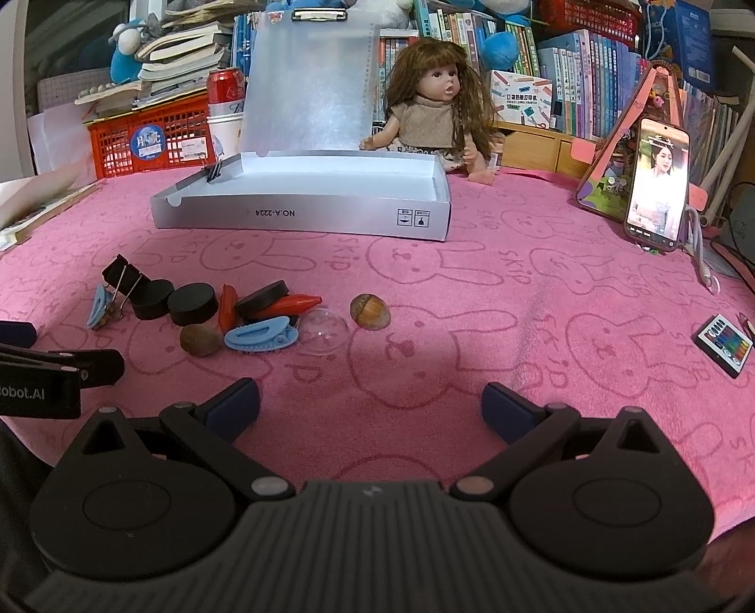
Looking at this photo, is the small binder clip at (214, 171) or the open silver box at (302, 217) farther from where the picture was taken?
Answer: The small binder clip.
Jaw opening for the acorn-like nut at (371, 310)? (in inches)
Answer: 1.0 inches.
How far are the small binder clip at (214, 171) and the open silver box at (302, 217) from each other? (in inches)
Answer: 8.8 inches.
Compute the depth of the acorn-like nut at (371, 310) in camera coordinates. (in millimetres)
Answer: 197 millimetres.
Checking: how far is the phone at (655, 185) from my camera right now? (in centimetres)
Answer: 31.6 centimetres.
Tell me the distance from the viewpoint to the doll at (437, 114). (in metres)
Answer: 0.491 metres.
